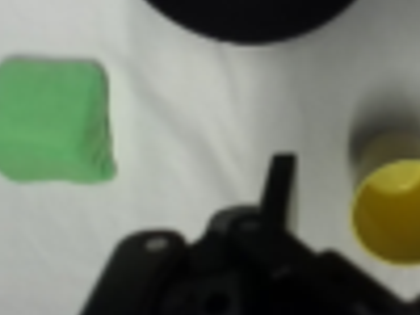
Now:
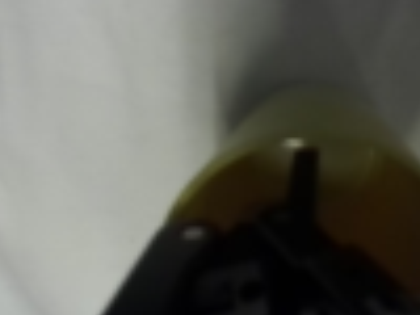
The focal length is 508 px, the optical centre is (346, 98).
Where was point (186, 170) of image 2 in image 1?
[331, 168]
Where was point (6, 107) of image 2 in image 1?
[250, 136]
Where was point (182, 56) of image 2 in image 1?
[335, 114]
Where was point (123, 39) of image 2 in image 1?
[308, 107]
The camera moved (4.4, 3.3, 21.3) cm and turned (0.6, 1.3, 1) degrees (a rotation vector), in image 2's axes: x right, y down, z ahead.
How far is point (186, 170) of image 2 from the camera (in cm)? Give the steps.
Match in image 1: (331, 168)
Lens distortion: small
Corrected for the turn = (331, 168) rotated by (-0.6, -1.3, -1) degrees = (321, 174)
Shift in x = 321 − 186 = 135 px
Pixels from centre = 321 − 346 = -25 px
Depth = (focal length × move right − pixels from centre × move ahead) / shift = (508 × 4.4 − (-25) × 21.3) / 135 = (2235.2 − (-532.5)) / 135 = 2767.7 / 135 = 20.5 cm
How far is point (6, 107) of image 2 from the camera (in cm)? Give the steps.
Match in image 1: (250, 136)
Lens distortion: small
Corrected for the turn = (250, 136) rotated by (-0.6, -1.3, -1) degrees = (239, 143)
Shift in x = 239 − 6 = 233 px
Pixels from centre = 239 − 346 = -107 px
Depth = (focal length × move right − pixels from centre × move ahead) / shift = (508 × 4.4 − (-107) × 21.3) / 233 = (2235.2 − (-2279.1)) / 233 = 4514.3 / 233 = 19.4 cm
